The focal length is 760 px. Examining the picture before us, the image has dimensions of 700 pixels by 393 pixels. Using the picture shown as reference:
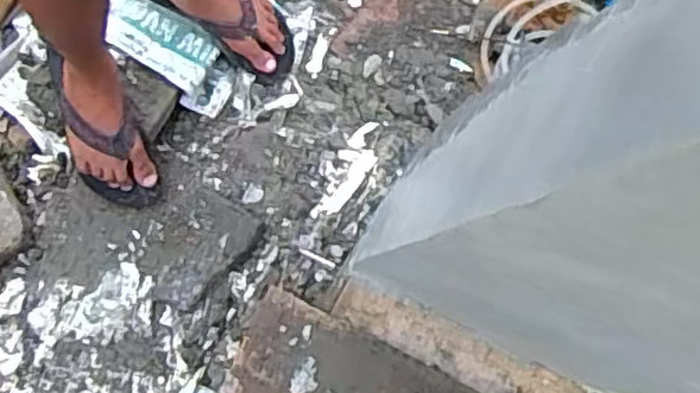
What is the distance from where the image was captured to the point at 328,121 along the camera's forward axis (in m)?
1.217

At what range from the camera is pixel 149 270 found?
3.623 ft

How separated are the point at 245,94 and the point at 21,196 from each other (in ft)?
1.234

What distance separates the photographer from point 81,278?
109.9cm

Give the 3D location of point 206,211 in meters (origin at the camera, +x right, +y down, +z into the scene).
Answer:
(-0.218, 0.021, 1.122)

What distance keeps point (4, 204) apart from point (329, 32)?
59.5cm

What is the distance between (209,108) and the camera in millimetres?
1171

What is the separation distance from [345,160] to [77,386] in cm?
52.2

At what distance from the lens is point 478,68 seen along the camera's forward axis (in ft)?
4.243

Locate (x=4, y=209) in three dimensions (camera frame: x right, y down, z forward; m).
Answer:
(-0.514, 0.019, 1.078)

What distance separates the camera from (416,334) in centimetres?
105.5

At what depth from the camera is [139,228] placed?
1.112 m

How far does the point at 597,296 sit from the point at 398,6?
2.642 feet

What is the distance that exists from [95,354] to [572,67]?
0.829 metres

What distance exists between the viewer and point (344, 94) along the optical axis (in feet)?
4.103

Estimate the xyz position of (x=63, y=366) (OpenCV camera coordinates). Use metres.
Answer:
(-0.423, 0.248, 1.100)

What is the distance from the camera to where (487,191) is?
0.559 metres

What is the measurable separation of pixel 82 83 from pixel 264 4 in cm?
32.2
